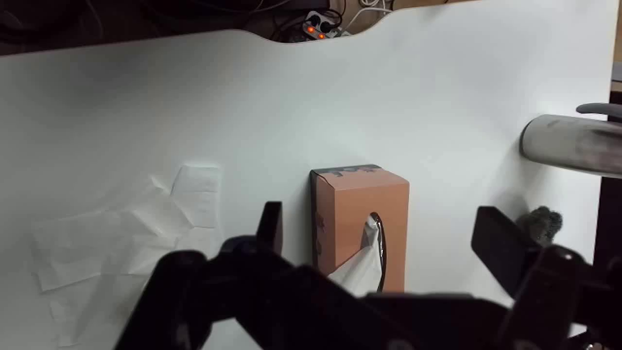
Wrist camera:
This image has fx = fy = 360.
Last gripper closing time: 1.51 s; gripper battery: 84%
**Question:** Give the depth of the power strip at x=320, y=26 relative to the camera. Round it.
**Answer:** Around 0.56 metres

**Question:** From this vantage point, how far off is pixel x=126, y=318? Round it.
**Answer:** Around 0.57 metres

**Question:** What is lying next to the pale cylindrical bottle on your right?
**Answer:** A small, dark, lumpy object

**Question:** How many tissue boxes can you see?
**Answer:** One tissue box

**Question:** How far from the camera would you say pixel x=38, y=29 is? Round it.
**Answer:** Around 0.47 metres

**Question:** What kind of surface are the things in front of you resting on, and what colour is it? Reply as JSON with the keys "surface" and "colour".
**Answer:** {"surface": "table", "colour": "white"}

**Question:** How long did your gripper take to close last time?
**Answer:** My gripper took 1.51 s to close last time.

